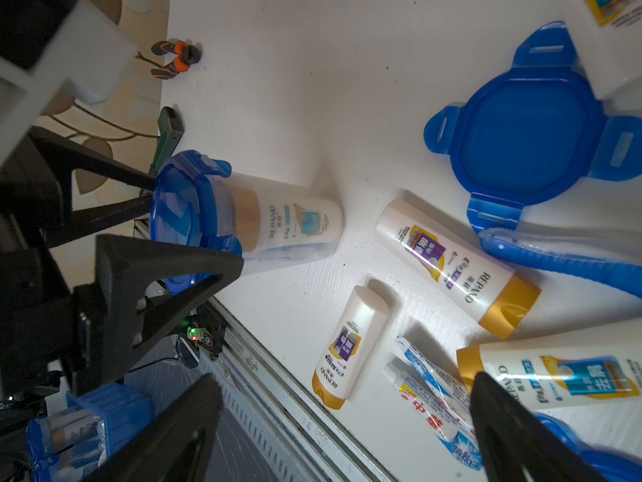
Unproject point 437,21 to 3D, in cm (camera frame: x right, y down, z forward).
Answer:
(9.2, -16.2, 20.3)

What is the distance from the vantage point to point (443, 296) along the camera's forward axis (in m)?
0.21

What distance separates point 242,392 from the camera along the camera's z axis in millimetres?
394

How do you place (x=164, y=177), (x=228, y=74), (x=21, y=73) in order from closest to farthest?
1. (x=21, y=73)
2. (x=164, y=177)
3. (x=228, y=74)

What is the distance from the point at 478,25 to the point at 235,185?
20.6 cm

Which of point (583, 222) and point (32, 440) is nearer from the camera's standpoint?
point (583, 222)

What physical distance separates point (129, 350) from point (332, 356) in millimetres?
165

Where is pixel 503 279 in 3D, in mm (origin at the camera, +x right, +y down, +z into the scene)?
(117, 23, 164)

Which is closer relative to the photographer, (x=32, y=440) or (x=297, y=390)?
(x=297, y=390)

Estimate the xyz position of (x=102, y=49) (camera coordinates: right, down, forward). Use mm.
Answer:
(-98, -80, 127)

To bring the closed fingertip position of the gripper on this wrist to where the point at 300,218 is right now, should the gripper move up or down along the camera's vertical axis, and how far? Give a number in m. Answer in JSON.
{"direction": "up", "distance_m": 0.067}

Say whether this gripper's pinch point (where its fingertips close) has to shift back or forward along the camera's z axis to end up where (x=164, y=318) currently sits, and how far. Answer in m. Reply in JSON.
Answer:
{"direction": "forward", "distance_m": 0.071}

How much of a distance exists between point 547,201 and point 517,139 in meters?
0.04

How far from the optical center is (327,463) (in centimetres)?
30.1

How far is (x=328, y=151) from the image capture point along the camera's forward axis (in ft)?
0.91

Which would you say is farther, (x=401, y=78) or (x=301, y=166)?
(x=301, y=166)

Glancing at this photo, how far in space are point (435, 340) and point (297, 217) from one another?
14.8cm

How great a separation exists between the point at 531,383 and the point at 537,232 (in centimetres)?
8.8

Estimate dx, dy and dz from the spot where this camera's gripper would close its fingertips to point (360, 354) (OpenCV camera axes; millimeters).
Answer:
(29, 47, 148)

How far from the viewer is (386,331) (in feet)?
0.81

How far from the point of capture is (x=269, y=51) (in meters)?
0.33

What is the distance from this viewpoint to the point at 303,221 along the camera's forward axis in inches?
9.01

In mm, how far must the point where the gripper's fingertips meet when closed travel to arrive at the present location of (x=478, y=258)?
132

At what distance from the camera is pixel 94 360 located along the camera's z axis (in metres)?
0.14

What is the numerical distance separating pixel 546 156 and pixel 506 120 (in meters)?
0.03

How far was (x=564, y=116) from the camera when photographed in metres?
0.15

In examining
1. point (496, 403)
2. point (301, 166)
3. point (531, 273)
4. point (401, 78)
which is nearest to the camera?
point (496, 403)
